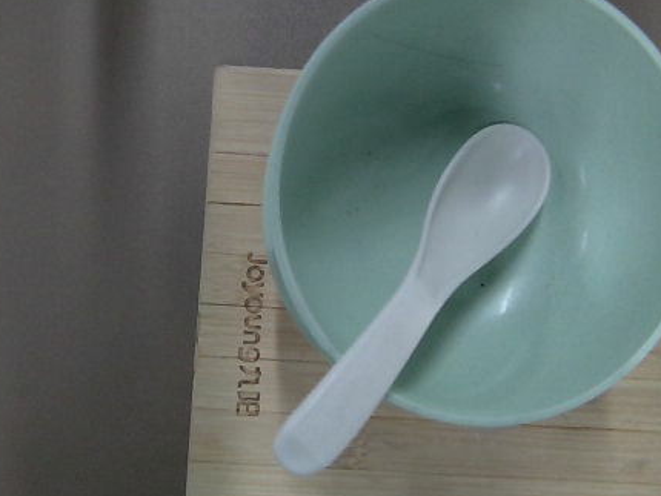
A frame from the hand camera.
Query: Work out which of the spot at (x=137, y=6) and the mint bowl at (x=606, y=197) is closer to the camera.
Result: the mint bowl at (x=606, y=197)
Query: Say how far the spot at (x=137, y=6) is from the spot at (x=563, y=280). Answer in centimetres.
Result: 22.9 cm
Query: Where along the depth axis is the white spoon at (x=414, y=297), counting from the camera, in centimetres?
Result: 21.6 cm
